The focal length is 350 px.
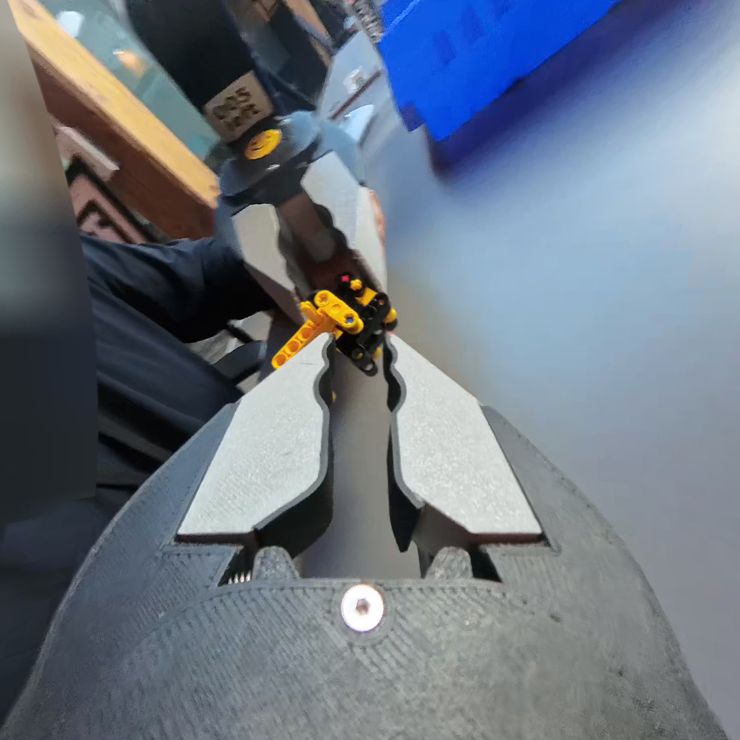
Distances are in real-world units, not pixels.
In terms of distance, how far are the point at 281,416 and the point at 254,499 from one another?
0.03m

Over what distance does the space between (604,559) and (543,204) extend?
0.21 metres

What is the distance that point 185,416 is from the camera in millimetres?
327

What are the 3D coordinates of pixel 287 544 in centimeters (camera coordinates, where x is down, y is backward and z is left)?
(3.5, -6.8, 1.7)

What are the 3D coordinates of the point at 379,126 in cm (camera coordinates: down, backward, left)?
(-36.6, -51.9, -1.2)

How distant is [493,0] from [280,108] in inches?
7.89

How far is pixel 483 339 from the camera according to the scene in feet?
0.62

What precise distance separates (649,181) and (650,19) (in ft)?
0.56

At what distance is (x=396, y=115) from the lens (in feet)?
1.63

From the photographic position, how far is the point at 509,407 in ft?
0.52

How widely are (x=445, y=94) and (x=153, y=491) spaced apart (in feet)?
1.29

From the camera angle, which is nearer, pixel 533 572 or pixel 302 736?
pixel 302 736

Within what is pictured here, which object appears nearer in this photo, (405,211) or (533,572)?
(533,572)

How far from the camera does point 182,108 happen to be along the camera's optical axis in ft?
12.41

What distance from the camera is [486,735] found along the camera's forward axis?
39mm

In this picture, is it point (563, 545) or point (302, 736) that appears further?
point (563, 545)

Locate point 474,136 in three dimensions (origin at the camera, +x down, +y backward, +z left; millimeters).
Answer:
(-211, -315, -93)

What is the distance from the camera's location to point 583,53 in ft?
0.90

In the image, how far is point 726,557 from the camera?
97 mm

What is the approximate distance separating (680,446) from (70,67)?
1.24 metres

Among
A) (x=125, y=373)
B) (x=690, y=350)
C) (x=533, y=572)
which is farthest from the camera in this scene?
(x=125, y=373)

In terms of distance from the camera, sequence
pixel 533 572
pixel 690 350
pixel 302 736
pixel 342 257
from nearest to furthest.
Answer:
pixel 302 736 → pixel 533 572 → pixel 690 350 → pixel 342 257

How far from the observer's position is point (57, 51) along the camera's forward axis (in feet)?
2.46
